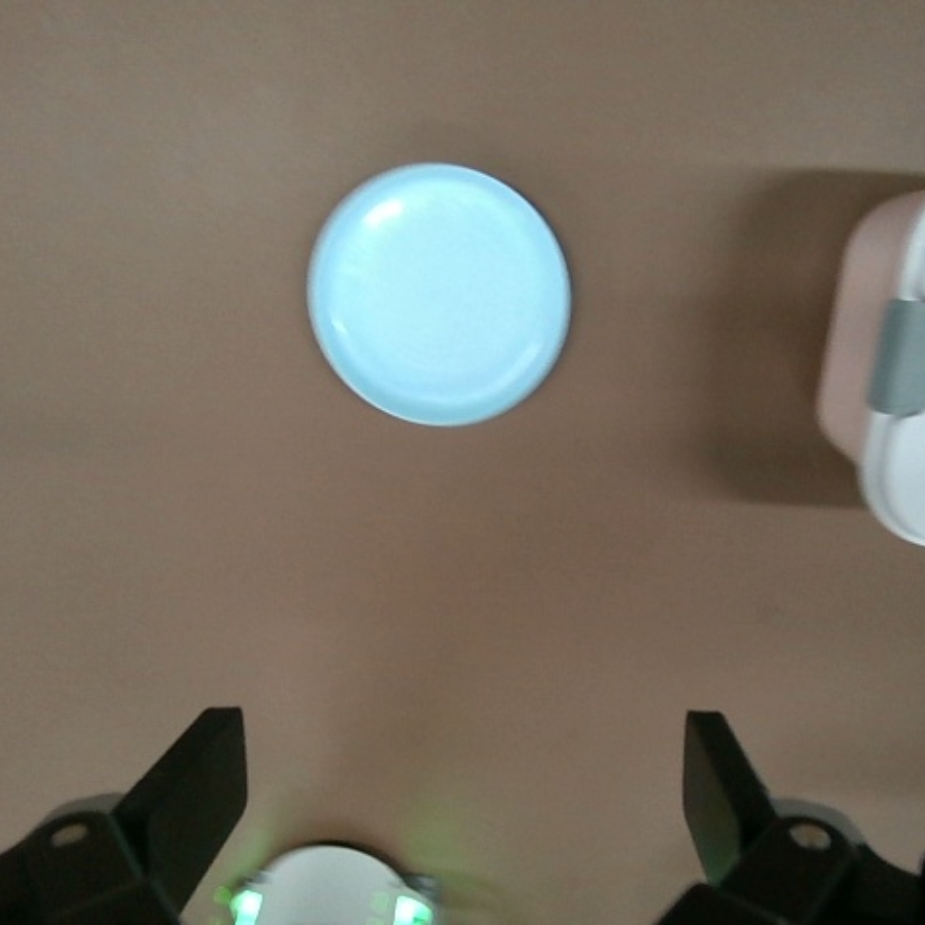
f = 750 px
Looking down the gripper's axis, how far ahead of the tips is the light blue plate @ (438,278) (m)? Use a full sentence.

Moving straight along its axis, the tool tip reaches the level of the light blue plate @ (438,278) after 0.402 m.

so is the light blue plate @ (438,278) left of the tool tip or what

yes

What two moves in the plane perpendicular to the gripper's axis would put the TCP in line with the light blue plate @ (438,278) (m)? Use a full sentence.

The alignment correction needed for the light blue plate @ (438,278) in the gripper's own frame is 0.044 m to the left and 0.169 m up.

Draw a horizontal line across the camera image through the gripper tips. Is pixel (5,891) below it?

Yes.

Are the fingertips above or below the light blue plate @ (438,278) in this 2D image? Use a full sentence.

The fingertips appear below the light blue plate @ (438,278) in the 2D image.

